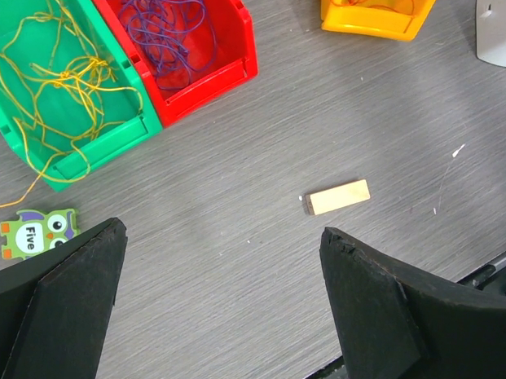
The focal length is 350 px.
Query: From where this photo was taken, how far away is the small pale wooden block near (338, 196)? Reply in plain English.
Result: The depth is 16.2 in.
Query: The flat owl card near (39, 233) within 21 in of the fingers' ends? (Y/N)
Result: Y
Query: Could you work out how far sideways the hand needs to shift to line up with the green bin near (119, 140)? Reply in plain English.
Result: 4.0 in to the left, approximately.
Query: Along the gripper's pointing direction, how far is the fingertip plane from the green bin near (119, 140)? Reply in plain English.
Result: 6.8 in more.
